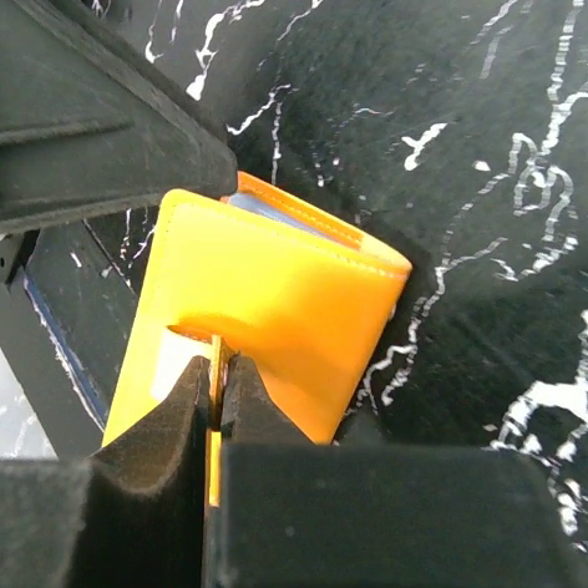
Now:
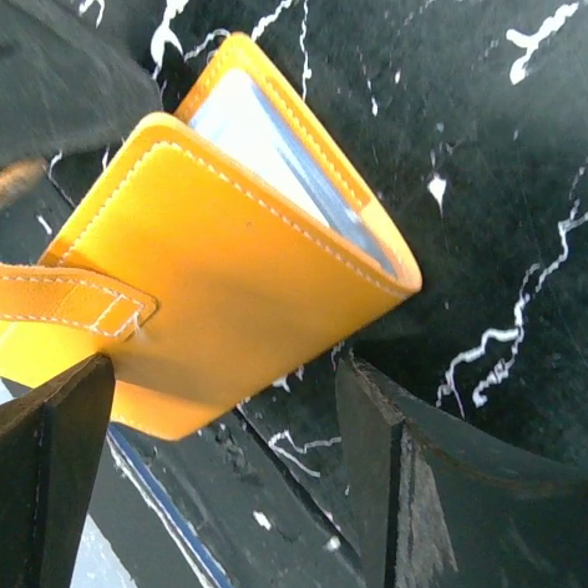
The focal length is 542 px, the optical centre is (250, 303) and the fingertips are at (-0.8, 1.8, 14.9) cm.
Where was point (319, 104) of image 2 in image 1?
[284, 177]
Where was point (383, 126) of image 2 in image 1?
[325, 195]
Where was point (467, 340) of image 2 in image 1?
[379, 353]
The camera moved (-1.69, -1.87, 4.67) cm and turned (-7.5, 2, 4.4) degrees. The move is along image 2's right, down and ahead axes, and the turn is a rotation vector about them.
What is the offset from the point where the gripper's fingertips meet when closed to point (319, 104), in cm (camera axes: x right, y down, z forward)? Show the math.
Match in image 1: (284, 177)
Lens distortion: small
Corrected for the turn = (284, 177) rotated by (7.5, -2, -4.4) degrees = (253, 98)
Disparity in x = 253 − 319 = -66 px
Pixels from centre = 253 − 250 = 3 px
Depth = (focal length × move right − pixels from centre × move ahead) ÷ disparity = (542 × (-1.69) − 3 × 4.67) ÷ (-66) = (-915.98 − 14.01) ÷ (-66) = -929.99 ÷ (-66) = 14.1 cm
Right of the camera = (x − centre x) × depth ÷ focal length = (319 − 250) × 14.1 ÷ 542 = 1.8 cm
Down from the camera = (y − centre y) × depth ÷ focal length = (104 − 303) × 14.1 ÷ 542 = -5.2 cm
From the fingertips = (right, down, depth) − fingertips = (1.8, -5.2, 14.1) − (-0.8, 1.8, 14.9) = (2.6, -7.0, -0.8) cm
Between the fingers? no
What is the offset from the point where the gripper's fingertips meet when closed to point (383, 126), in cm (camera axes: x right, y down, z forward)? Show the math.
Match in image 1: (325, 195)
Lens distortion: small
Corrected for the turn = (325, 195) rotated by (7.5, -2, -4.4) degrees = (297, 115)
Disparity in x = 297 − 383 = -86 px
Pixels from centre = 297 − 250 = 47 px
Depth = (focal length × move right − pixels from centre × move ahead) ÷ disparity = (542 × (-1.69) − 47 × 4.67) ÷ (-86) = (-915.98 − 219.49) ÷ (-86) = -1135.47 ÷ (-86) = 13.2 cm
Right of the camera = (x − centre x) × depth ÷ focal length = (383 − 250) × 13.2 ÷ 542 = 3.2 cm
Down from the camera = (y − centre y) × depth ÷ focal length = (126 − 303) × 13.2 ÷ 542 = -4.3 cm
From the fingertips = (right, down, depth) − fingertips = (3.2, -4.3, 13.2) − (-0.8, 1.8, 14.9) = (4.0, -6.1, -1.7) cm
Between the fingers? no
